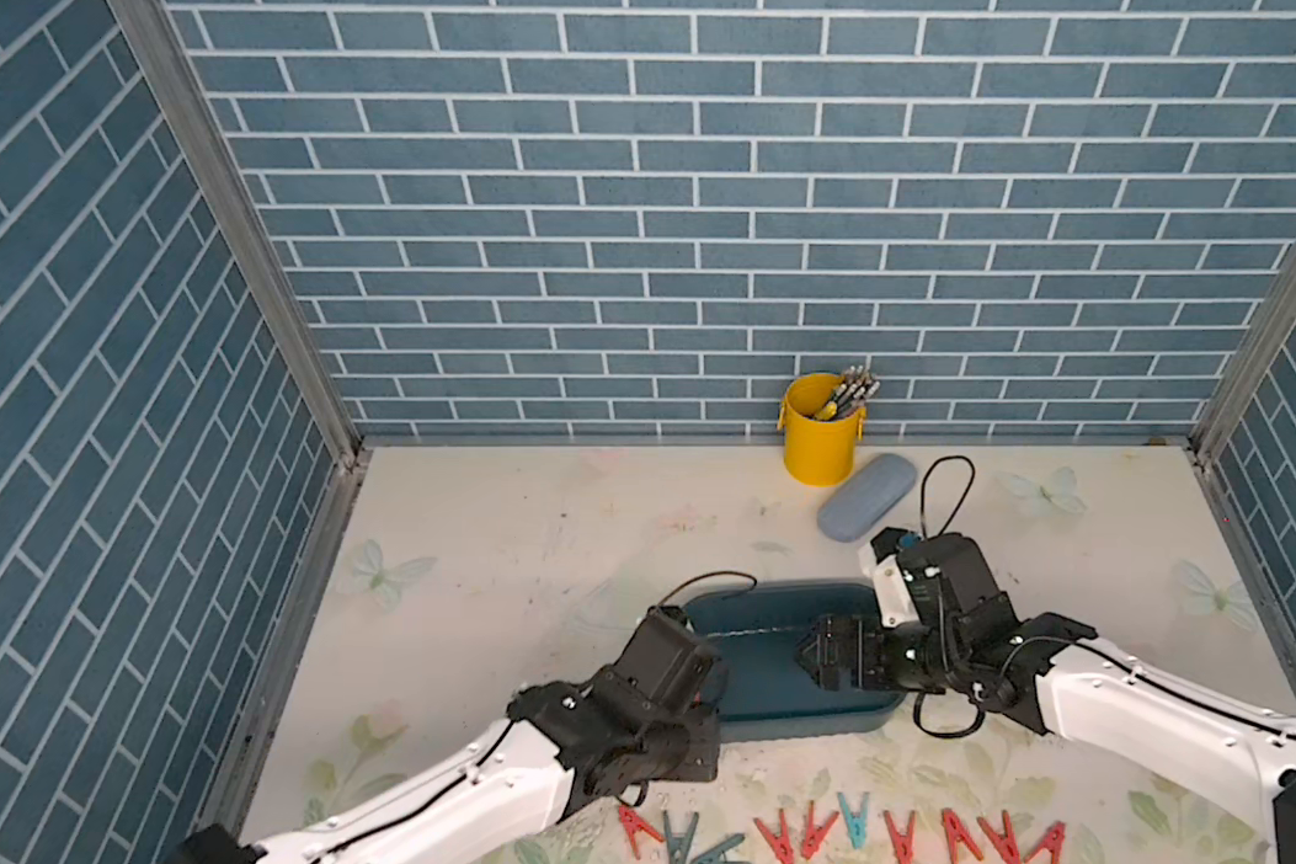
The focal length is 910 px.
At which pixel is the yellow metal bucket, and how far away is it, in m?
(819, 452), 1.160 m
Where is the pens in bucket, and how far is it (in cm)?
(857, 385), 105.9 cm
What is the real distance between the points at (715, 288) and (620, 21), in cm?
31.4
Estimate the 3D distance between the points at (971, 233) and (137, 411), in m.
0.870
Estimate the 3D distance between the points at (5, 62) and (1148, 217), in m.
1.065
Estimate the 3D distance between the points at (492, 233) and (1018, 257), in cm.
60.5
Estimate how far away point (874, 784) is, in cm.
92.7
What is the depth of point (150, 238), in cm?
86.9
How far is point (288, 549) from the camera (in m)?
1.134
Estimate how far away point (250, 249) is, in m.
1.010
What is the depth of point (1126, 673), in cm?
59.1
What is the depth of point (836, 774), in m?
0.931
